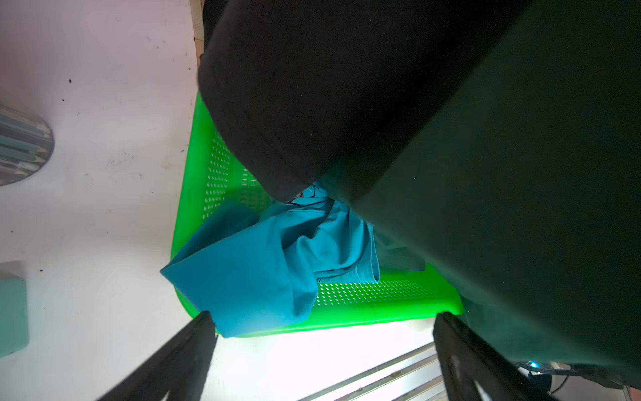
I need to know whether the green basket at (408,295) is less than 50 cm from the hand's fingertips. Return a boolean.
True

